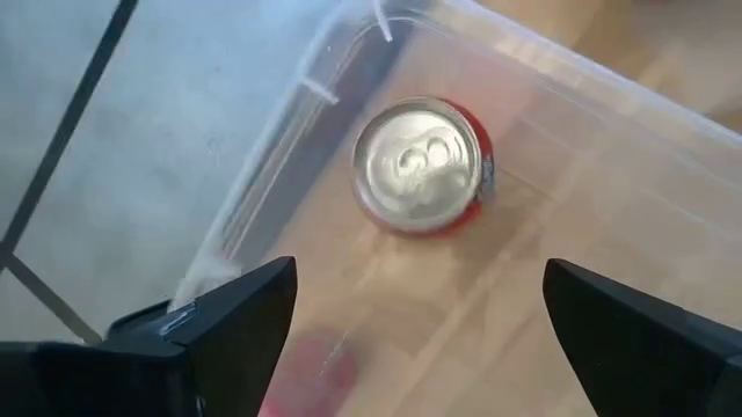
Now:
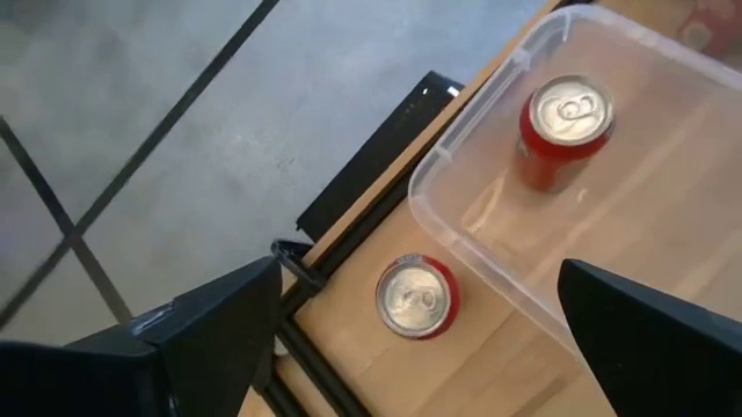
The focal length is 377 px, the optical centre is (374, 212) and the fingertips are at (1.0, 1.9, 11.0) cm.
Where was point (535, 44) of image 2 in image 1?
[335, 64]
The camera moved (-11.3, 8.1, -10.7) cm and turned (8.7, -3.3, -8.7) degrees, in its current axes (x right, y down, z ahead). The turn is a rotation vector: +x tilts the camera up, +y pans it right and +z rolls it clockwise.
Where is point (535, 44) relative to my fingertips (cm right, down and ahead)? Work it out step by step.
Same point in image 1: (335, 64)
Lens distortion: small
Corrected for the turn = (335, 64) rotated by (-8.7, 3.3, 8.7) degrees = (376, 125)
Disparity in x = 376 - 535 = -159 px
Pixels from centre = 376 - 374 = 2 px
Depth = (focal length * move right - pixels from centre * move ahead) / disparity = (377 * (-11.3) - 2 * (-10.7)) / (-159) = (-4260.1 - (-21.4)) / (-159) = -4238.7 / (-159) = 26.7 cm
Right of the camera = (x - centre x) * depth / focal length = (535 - 374) * 26.7 / 377 = 11.4 cm
Down from the camera = (y - centre y) * depth / focal length = (44 - 212) * 26.7 / 377 = -11.9 cm
From the fingertips = (right, down, depth) - fingertips = (11.4, -11.9, 26.7) - (1.0, 1.9, 11.0) = (10.4, -13.8, 15.7) cm
Between the fingers? no
